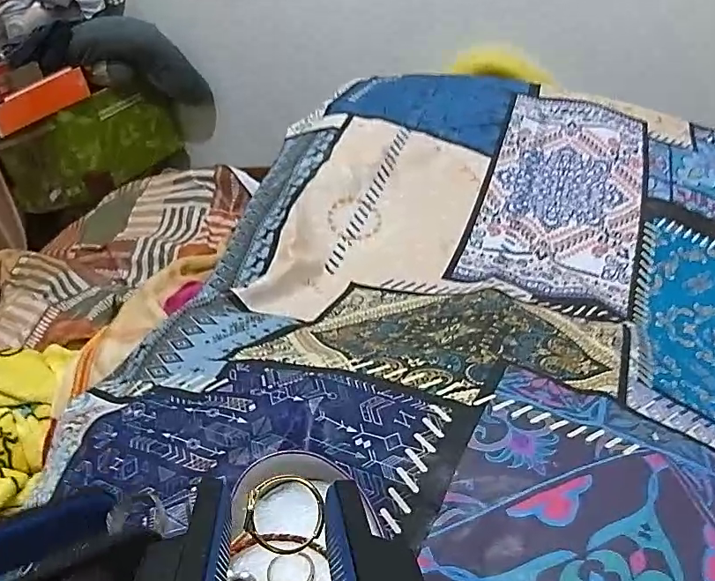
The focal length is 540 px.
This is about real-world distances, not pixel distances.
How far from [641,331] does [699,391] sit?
0.255ft

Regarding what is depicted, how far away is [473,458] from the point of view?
0.775 ft

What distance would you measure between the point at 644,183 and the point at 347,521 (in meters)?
0.547

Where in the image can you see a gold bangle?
(287, 514)

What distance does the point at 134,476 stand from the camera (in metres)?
0.258

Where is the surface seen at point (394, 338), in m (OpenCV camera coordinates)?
(0.025, 0.032, 0.366)

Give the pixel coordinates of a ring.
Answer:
(289, 573)

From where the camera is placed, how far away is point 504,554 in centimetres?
20.0

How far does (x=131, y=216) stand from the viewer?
1.020 m

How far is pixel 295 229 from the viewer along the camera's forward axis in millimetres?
514

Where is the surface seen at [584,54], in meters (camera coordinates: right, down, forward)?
(0.559, -0.576, 1.147)

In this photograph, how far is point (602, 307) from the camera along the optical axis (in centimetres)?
41.5

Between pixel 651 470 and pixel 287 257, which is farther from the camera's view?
pixel 287 257

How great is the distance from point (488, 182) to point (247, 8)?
1.168 metres

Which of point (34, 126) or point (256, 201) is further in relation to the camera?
point (34, 126)

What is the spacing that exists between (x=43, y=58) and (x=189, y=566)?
159.4cm

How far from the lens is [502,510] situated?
0.704ft

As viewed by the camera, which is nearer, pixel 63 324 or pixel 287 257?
pixel 287 257

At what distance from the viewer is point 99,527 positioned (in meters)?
0.154
